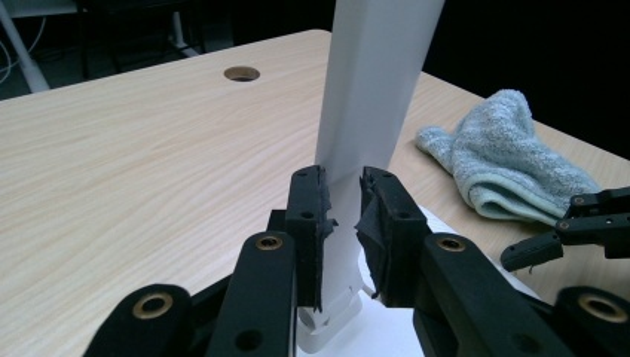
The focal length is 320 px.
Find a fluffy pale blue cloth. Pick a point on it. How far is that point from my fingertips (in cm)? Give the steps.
Where the fingertips would meet: at (342, 200), depth: about 11.4 cm
Fluffy pale blue cloth: at (517, 182), depth: about 27.1 cm
Forward = object depth - fingertip depth = 27.1 - 11.4 = 15.7 cm
Right of the fingertips: about 16.2 cm
Down from the fingertips: about -0.5 cm
Total distance = sqrt(forward^2 + right^2 + down^2) = sqrt(15.7^2 + 16.2^2 + (-0.5)^2) = 22.6 cm
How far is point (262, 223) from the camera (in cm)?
25.7
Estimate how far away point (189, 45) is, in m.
1.823
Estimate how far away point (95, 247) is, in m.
0.225
